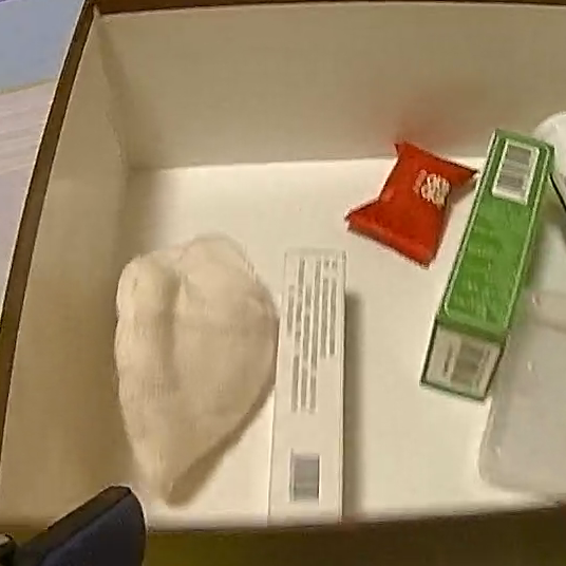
Suppose a fan blew on the red packet @ 411,210 from the side that faces away from the centre of the picture. Which way would it get pushed, right or left? left
Where, right or left, would the red packet @ 411,210 be in a left-right mirrored copy of the picture? left
